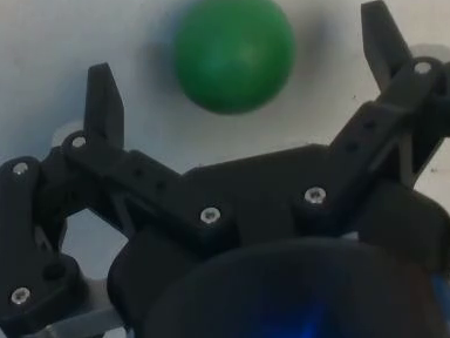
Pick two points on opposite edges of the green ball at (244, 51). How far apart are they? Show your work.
True size ≈ 3.9 cm
Endpoints: (175, 51), (294, 51)
Size in pixels = 294 − 175 = 119 px
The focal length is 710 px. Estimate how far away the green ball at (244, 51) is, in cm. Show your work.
Depth = focal length × true size / size in pixels = 710 × 3.9 / 119 = 23.3 cm
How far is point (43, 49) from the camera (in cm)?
26.3
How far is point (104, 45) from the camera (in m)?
0.263
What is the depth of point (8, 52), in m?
0.262
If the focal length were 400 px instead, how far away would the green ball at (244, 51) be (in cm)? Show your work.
Depth = focal length × true size / size in pixels = 400 × 3.9 / 119 = 13.1 cm
